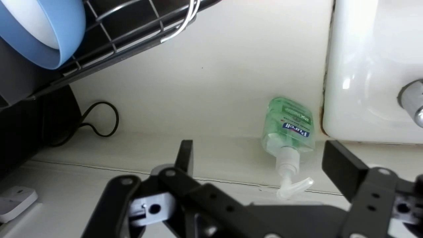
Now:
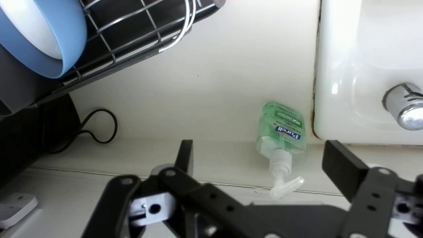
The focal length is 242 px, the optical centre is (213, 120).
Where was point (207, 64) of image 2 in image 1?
[212, 57]
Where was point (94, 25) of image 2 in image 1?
[93, 13]
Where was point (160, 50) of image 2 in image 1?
[162, 40]
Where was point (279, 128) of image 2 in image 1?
[287, 125]
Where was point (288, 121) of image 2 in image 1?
[296, 117]
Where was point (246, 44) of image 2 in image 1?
[254, 35]
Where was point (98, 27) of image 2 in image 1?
[98, 15]
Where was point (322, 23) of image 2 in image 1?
[336, 13]
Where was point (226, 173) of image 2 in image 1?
[230, 170]
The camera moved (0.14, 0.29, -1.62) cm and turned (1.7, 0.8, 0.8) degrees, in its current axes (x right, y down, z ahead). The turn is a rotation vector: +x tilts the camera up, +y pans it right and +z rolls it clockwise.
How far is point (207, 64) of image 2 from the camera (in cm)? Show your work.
In image 1: (212, 57)
Lens distortion: small
With the camera's turn undone = (212, 57) rotated by (-1.7, -0.8, -0.8) degrees = (208, 65)
Disparity in x = 208 - 207 = 1 px, too small to triangulate
Estimated depth ≈ 39.6 cm
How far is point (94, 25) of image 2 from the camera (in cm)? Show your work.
In image 1: (93, 13)
Lens distortion: small
With the camera's turn undone = (93, 13) rotated by (-1.7, -0.8, -0.8) degrees = (89, 22)
Disparity in x = 89 - 94 = -5 px, too small to triangulate
Estimated depth ≈ 35.0 cm
